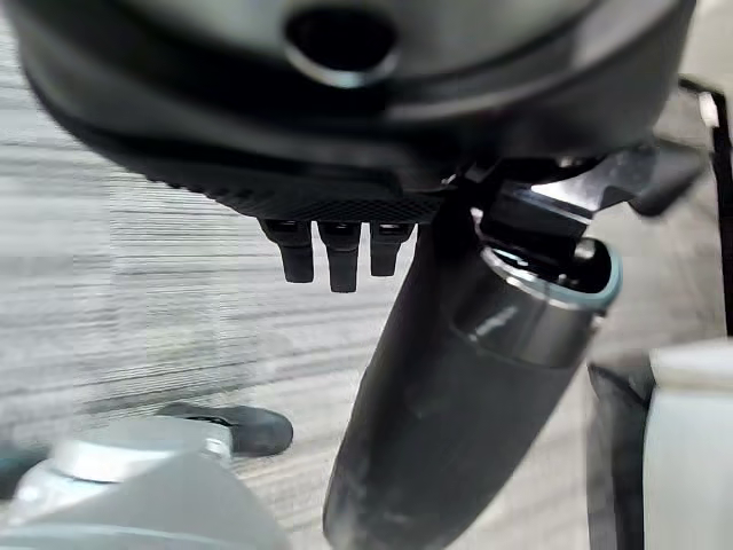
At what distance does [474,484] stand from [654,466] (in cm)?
75.2

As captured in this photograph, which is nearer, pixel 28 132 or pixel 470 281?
pixel 470 281

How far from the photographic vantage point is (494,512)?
2.295 ft

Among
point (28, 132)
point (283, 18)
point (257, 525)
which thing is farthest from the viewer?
point (28, 132)

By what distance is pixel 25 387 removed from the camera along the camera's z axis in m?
0.442

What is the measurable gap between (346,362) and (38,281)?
432mm

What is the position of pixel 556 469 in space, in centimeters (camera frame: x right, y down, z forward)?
(38.1, 39.5, 76.6)

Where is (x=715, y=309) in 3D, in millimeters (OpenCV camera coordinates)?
(992, 61, 1031)

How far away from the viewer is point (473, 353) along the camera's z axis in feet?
0.208

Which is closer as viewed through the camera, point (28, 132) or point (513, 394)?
point (513, 394)

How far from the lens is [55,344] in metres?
0.455

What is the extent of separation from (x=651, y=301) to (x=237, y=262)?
99.8 cm

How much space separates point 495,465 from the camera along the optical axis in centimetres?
7.5

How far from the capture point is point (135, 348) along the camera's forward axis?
0.486 metres

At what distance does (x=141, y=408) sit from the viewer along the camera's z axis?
486 mm

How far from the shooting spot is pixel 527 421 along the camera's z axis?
0.069m

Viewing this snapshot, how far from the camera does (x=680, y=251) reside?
37.87 inches

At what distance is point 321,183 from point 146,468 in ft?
0.893

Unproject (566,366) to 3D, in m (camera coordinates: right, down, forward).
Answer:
(0.033, 0.014, 0.063)

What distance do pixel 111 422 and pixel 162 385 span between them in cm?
7.5

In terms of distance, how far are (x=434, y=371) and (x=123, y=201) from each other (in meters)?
0.572

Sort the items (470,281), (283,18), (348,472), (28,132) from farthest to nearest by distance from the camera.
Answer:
(28,132) → (348,472) → (470,281) → (283,18)

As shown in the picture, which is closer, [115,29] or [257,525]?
[115,29]
